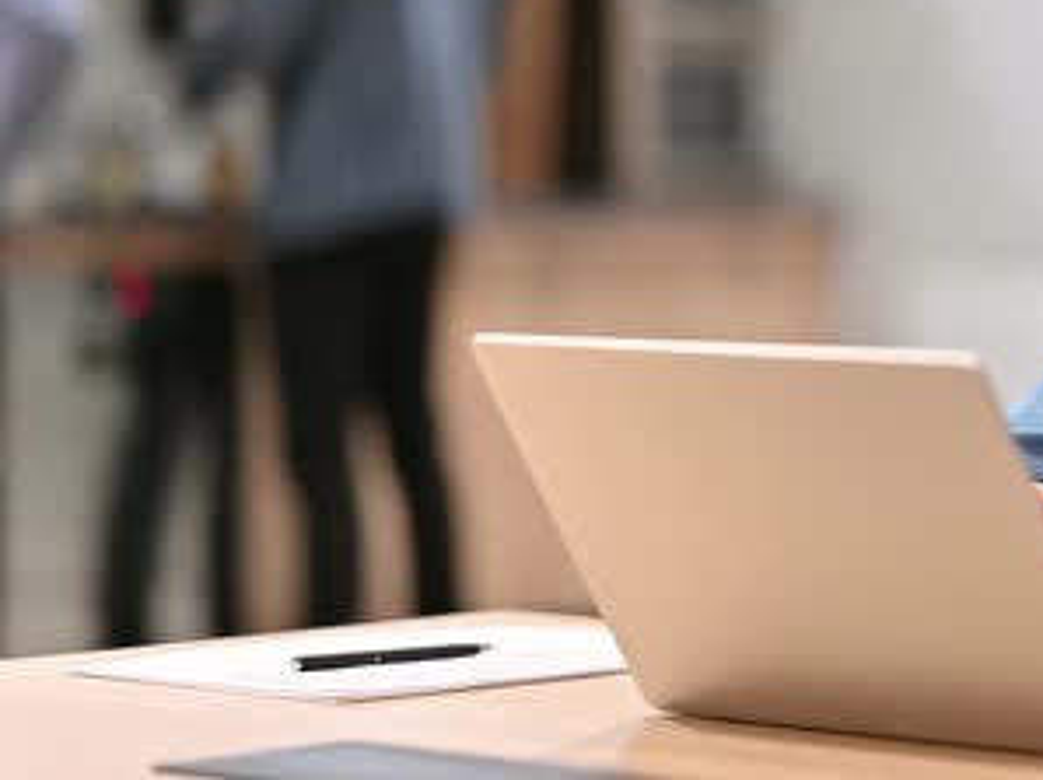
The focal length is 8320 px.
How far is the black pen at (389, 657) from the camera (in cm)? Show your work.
Edge pixels: (295, 665), (487, 647)
Actual size across the line of sight ~ 9.3 cm
Size in pixels = sqrt((487 - 295)**2 + (665 - 647)**2) = 193 px
Depth = focal length * actual size / size in pixels = 8320 * 9.3 / 193 = 400.9 cm
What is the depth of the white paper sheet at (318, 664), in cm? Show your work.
Edge pixels: (82, 675), (612, 637)
Actual size across the line of sight ~ 25.5 cm
Size in pixels = sqrt((612 - 82)**2 + (675 - 637)**2) = 531 px
Depth = focal length * actual size / size in pixels = 8320 * 25.5 / 531 = 399.5 cm
